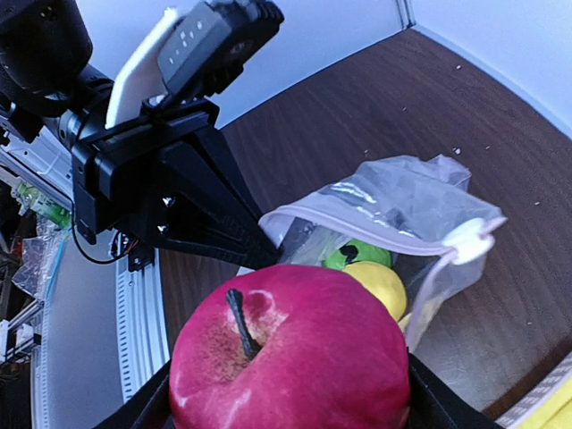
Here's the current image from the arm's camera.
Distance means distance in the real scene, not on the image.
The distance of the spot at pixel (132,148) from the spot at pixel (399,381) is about 13.4 cm.
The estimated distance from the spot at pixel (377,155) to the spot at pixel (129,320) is 51.2 cm.
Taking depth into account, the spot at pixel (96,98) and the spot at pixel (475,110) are 49.6 cm apart.
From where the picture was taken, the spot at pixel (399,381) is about 6.8 cm away.
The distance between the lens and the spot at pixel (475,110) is 40.6 cm.
